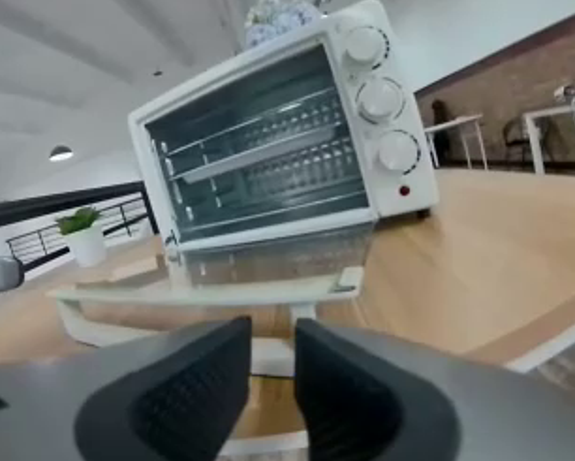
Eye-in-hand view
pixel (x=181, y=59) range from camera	4.85 m
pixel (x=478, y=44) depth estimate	2.69 m
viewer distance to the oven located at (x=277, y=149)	0.37 m
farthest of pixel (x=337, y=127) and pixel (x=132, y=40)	Pixel (x=132, y=40)
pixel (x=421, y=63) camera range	3.94 m
